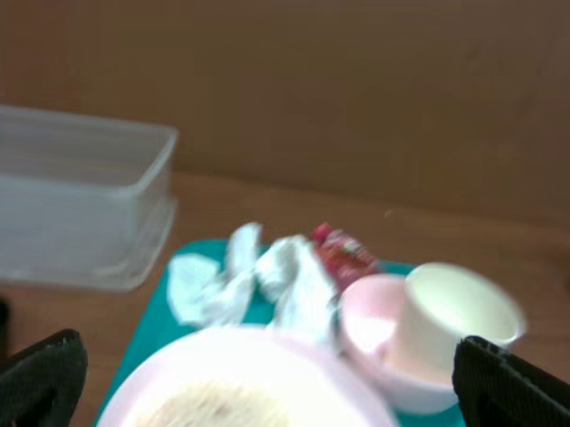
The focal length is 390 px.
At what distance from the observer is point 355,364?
290 mm

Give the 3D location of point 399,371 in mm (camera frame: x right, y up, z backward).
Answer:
(85, -117, -287)

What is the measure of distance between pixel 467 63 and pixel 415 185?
0.622 feet

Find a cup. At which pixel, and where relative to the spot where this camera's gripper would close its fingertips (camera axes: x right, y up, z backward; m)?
[457, 311], offset (0.127, -0.036, -0.183)

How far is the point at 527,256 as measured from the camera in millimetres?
546

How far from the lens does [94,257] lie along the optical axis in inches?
13.97

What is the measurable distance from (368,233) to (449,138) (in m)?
0.20

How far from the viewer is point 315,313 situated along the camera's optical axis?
0.32 meters

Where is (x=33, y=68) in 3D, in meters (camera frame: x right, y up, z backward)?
(-0.370, 0.215, -0.552)

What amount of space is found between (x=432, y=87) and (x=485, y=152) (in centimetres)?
13.6

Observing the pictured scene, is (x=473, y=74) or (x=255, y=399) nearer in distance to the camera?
(x=255, y=399)

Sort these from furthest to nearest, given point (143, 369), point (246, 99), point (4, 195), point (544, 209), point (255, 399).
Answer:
point (544, 209)
point (246, 99)
point (4, 195)
point (255, 399)
point (143, 369)

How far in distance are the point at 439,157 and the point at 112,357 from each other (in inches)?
20.62

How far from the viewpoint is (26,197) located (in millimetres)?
308

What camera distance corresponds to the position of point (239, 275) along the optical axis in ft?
1.11

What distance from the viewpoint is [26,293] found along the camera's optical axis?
1.094ft

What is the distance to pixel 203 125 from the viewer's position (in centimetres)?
58.6

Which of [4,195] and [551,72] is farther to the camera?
[551,72]
